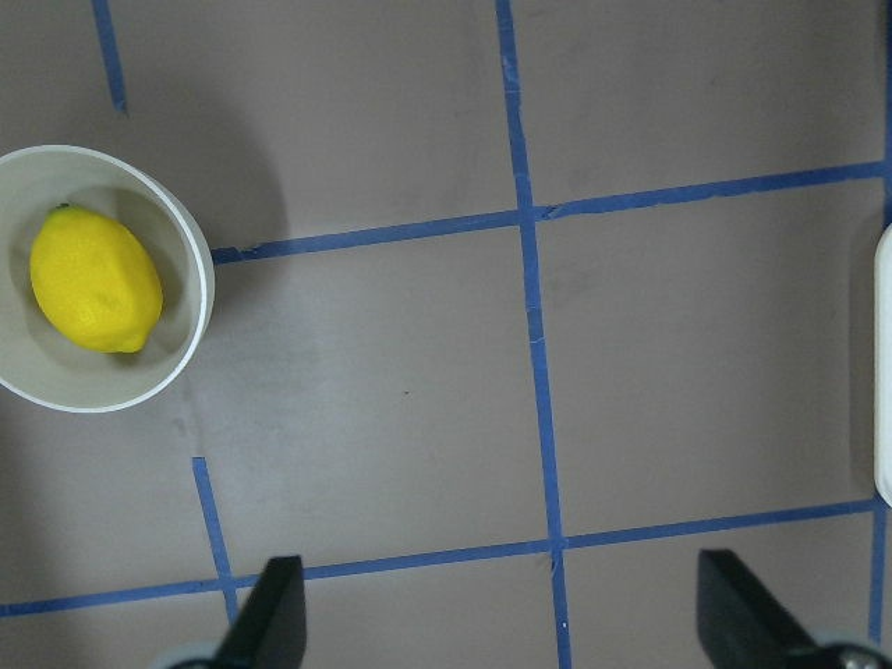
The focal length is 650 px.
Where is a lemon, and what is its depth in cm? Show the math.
Location: (96, 279)
Endpoints: (64, 336), (127, 227)
Size in pixels = √((127 - 64)² + (336 - 227)²) = 126 px
Physical size ≈ 7.4 cm
Depth = focal length × physical size / size in pixels = 650 × 7.4 / 126 = 38.2 cm
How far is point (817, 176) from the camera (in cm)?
41.6
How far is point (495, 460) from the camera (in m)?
0.460
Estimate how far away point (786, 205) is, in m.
0.420
